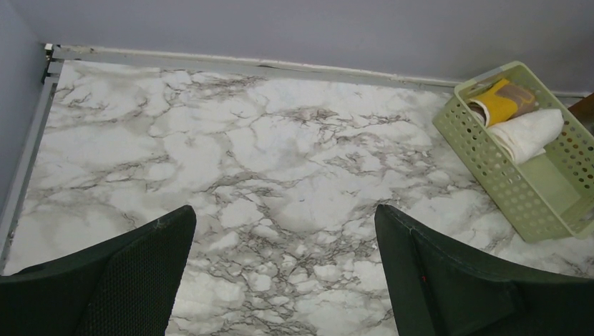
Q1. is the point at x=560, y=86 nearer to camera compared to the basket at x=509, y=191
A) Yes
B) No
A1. B

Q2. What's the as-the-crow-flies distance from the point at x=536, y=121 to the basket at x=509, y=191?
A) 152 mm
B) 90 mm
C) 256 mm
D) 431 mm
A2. A

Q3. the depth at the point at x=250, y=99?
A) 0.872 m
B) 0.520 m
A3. B

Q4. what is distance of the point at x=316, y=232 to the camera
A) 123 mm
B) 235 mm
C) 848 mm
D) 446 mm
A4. D

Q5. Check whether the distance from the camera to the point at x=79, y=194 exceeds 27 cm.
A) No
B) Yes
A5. B

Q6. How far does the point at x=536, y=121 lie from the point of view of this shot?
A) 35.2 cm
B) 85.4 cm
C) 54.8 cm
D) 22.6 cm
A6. C

